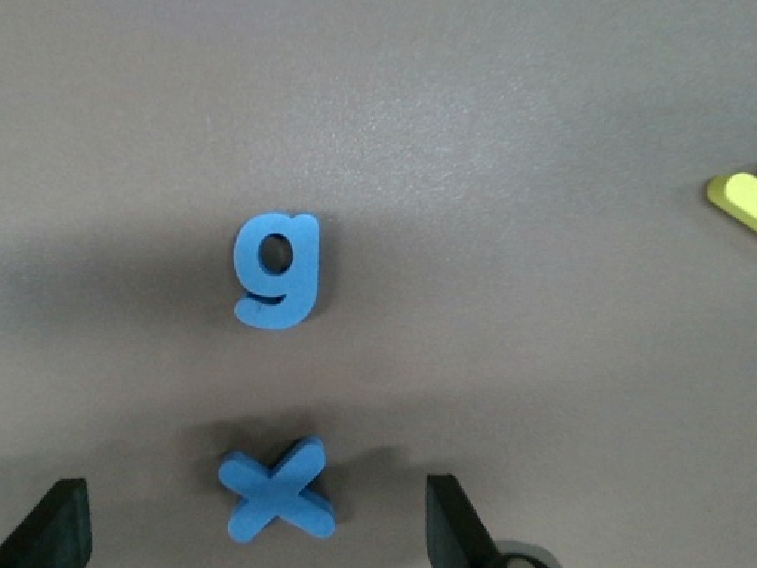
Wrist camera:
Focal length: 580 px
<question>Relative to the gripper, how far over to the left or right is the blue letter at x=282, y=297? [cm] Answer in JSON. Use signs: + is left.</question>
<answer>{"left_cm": -0.7}</answer>
